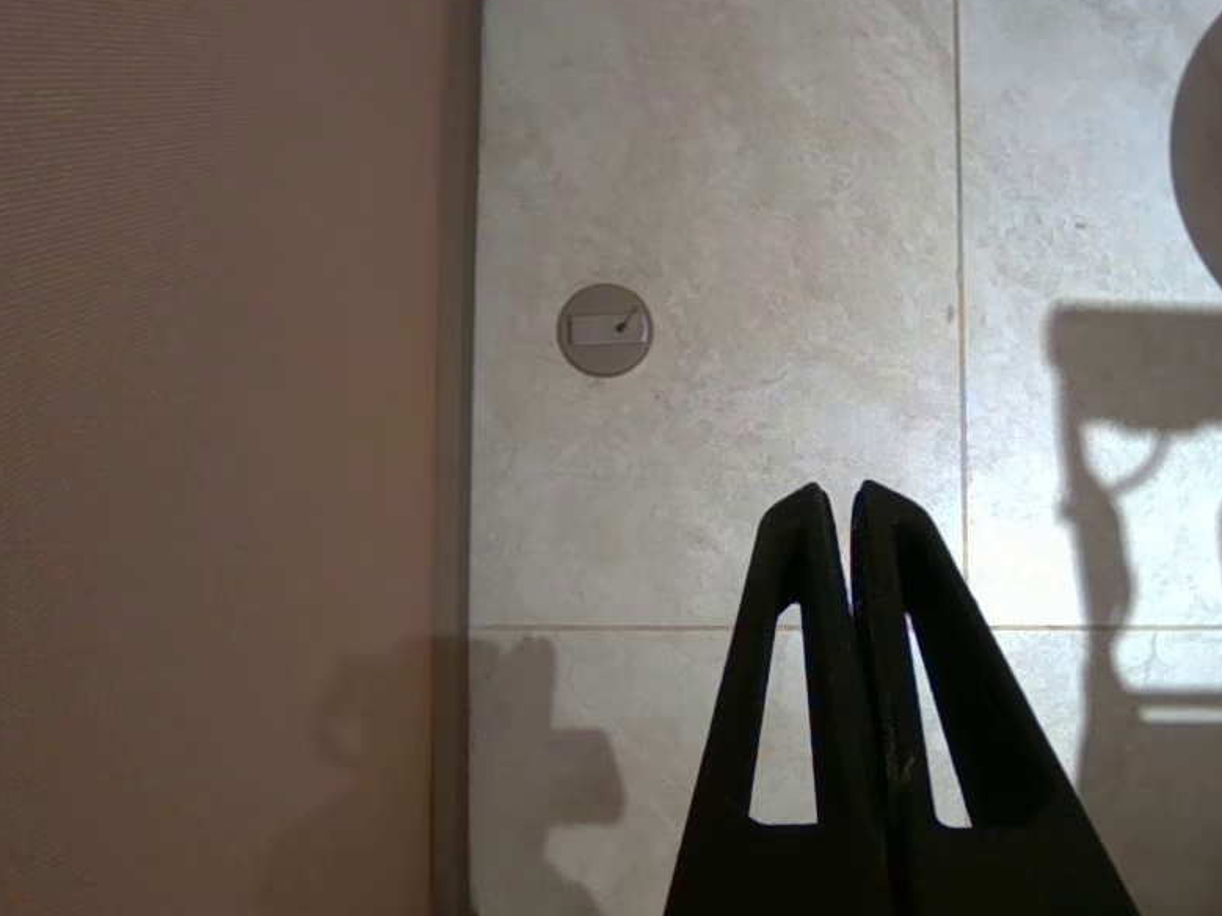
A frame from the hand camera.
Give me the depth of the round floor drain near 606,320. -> The round floor drain near 606,320 sits about 63.0cm away.
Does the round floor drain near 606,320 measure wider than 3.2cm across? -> yes
